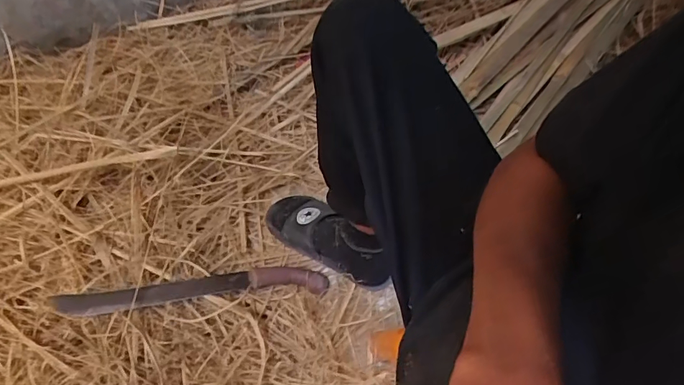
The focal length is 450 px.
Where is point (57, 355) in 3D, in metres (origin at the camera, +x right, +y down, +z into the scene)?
(-0.410, 0.235, 0.646)

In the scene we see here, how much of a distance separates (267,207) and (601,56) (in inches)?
31.25

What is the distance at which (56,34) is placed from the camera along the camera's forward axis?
1.019 meters

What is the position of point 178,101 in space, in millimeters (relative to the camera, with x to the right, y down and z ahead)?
(-338, -188, 929)

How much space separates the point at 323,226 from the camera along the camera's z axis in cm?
75.8

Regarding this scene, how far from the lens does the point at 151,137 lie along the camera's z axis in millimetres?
821

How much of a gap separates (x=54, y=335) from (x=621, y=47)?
48.43 inches

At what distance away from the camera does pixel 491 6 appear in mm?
1078

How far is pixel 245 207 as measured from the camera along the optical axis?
82.7cm

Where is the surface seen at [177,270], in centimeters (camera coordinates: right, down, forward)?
(-26.8, 12.7, 73.0)

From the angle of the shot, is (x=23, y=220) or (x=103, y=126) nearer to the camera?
(x=23, y=220)

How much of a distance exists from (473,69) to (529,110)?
14.9cm

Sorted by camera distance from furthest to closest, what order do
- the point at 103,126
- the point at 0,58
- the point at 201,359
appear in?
1. the point at 0,58
2. the point at 103,126
3. the point at 201,359

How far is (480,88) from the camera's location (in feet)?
3.035

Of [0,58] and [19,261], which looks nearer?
[19,261]

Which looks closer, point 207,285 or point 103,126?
point 207,285

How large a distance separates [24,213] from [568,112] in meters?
0.794

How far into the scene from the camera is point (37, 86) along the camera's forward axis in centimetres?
89.8

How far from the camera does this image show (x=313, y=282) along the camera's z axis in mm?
780

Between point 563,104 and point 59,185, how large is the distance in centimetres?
76.7

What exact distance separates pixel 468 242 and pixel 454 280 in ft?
0.130

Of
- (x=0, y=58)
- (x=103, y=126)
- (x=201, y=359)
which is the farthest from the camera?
(x=0, y=58)

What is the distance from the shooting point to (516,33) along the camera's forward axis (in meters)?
1.010
